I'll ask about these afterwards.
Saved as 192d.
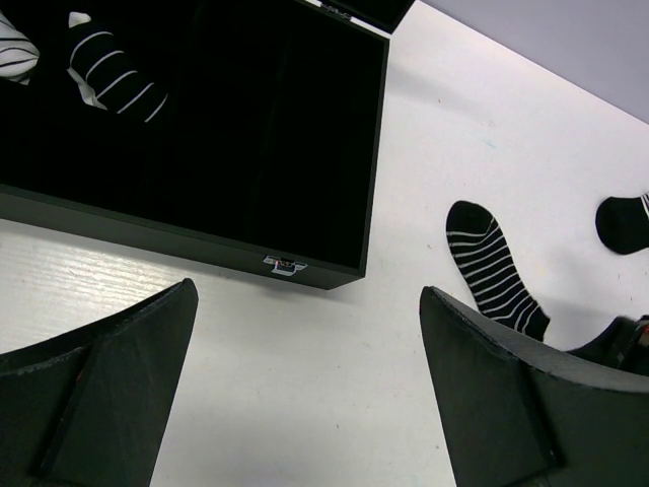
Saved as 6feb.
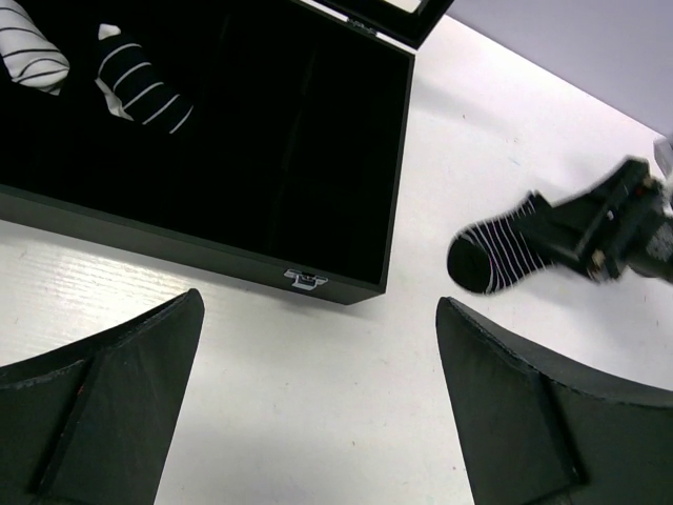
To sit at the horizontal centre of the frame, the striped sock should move right.
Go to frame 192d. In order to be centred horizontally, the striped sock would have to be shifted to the right.
